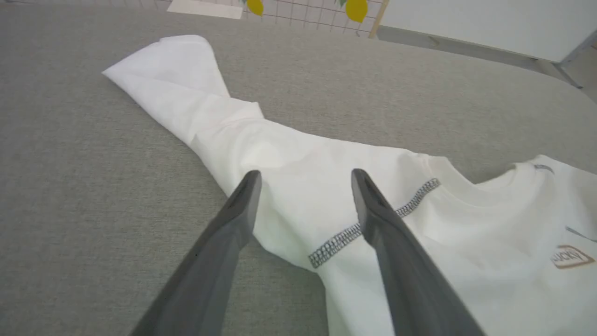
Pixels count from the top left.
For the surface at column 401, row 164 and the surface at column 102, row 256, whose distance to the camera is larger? The surface at column 401, row 164
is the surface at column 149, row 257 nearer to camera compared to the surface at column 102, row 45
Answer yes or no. Yes
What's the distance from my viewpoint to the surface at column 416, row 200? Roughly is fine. Roughly 19 centimeters
